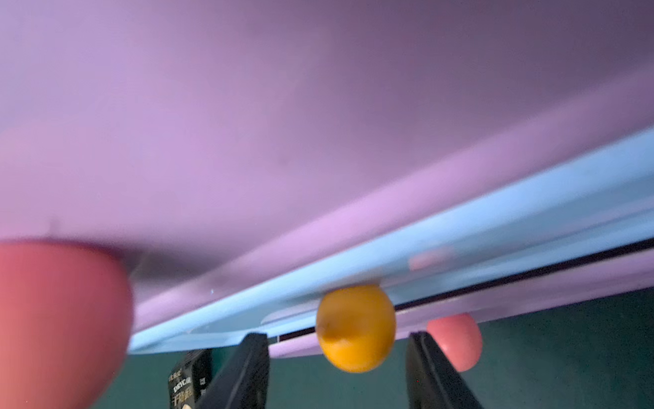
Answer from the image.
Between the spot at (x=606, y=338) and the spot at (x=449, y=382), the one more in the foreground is the spot at (x=449, y=382).
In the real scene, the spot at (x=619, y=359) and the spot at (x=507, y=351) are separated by 4.4 cm, point to point.
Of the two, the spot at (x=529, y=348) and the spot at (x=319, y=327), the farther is the spot at (x=529, y=348).
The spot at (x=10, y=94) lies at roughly 3.5 cm from the camera.
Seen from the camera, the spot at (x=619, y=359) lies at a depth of 15.6 cm.
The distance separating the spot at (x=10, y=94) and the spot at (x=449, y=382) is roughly 8.9 cm.
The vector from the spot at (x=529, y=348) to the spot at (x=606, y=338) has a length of 3.2 cm.
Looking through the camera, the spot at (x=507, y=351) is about 18.3 cm away.
